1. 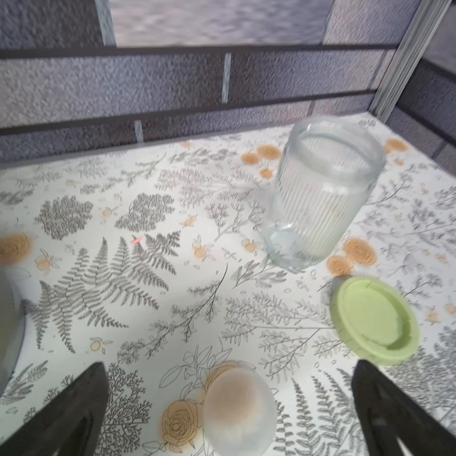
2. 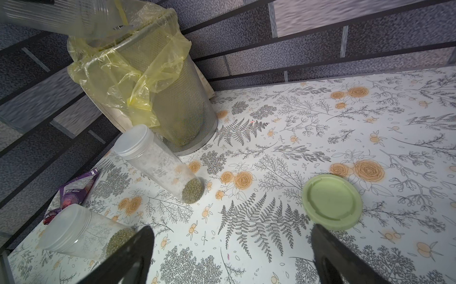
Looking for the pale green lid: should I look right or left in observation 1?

Right

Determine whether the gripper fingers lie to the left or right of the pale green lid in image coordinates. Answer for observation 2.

Left

